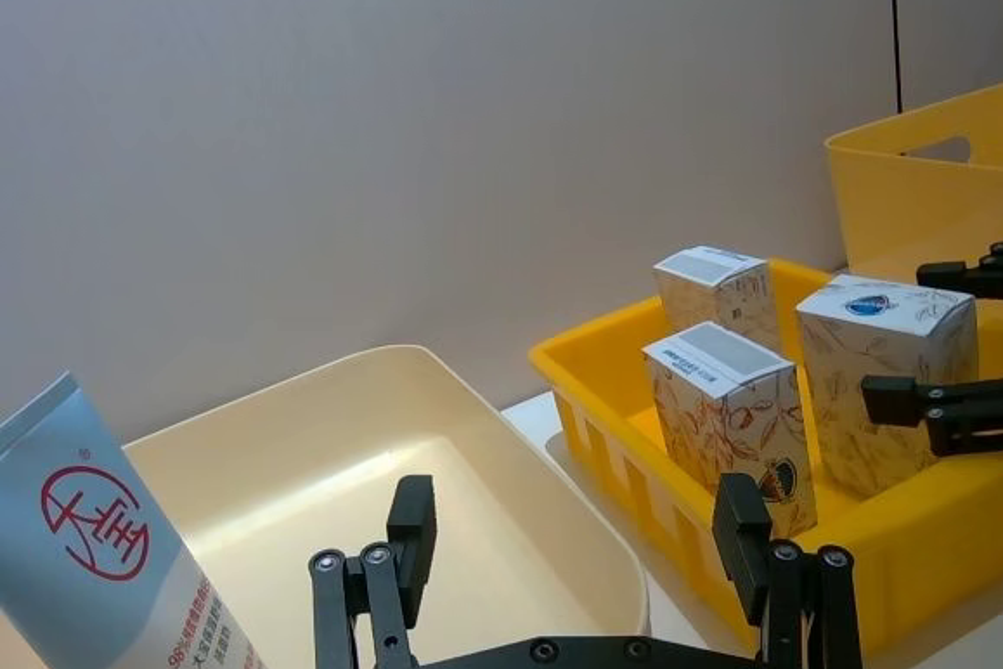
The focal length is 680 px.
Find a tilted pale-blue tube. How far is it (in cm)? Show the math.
Position in the image: (104, 576)
Edge pixels: (45, 665), (196, 564)
Apparent size = √((196 − 45)² + (665 − 564)²) = 182 px
True size ≈ 5.3 cm
Distance = focal length × true size / apparent size = 680 × 5.3 / 182 = 19.8 cm
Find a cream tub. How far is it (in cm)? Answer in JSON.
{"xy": [349, 385], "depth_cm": 45.7}
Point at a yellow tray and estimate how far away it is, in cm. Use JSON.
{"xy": [901, 557], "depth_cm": 23.2}
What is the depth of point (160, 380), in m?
0.426
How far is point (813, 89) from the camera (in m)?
0.530
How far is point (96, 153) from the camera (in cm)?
37.6
